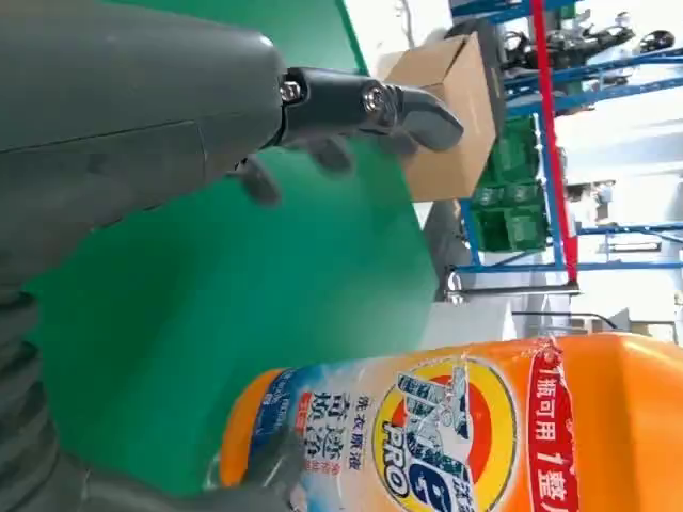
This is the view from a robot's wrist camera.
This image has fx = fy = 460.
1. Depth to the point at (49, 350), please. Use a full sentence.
The point at (49, 350) appears at a camera distance of 0.32 metres.
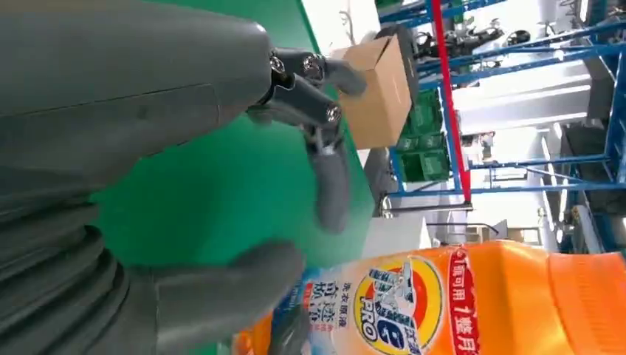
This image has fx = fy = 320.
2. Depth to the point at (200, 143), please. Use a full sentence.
The point at (200, 143) appears at a camera distance of 0.42 metres.
